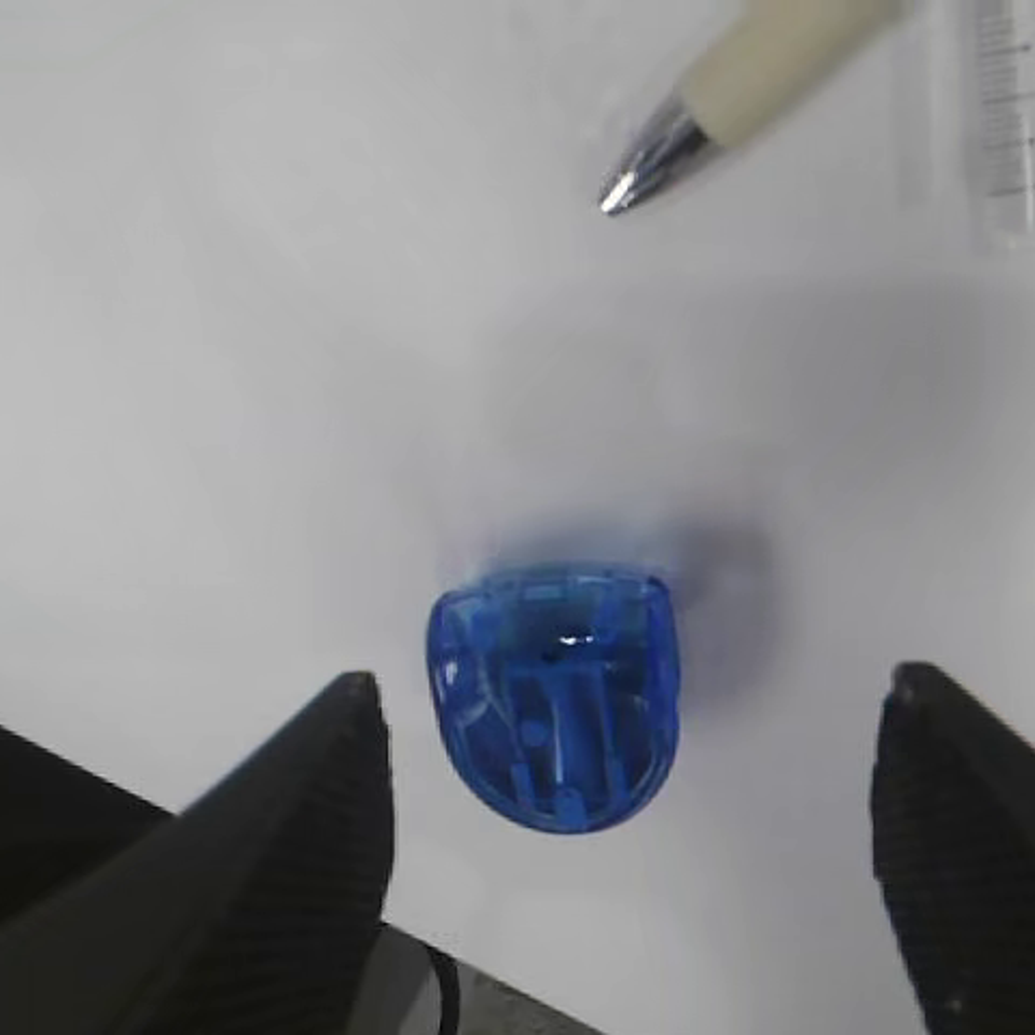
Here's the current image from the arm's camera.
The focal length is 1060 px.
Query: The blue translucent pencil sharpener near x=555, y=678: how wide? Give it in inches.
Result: 1.4 in.
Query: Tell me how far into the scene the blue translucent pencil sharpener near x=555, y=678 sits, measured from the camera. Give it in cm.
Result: 15.8 cm.
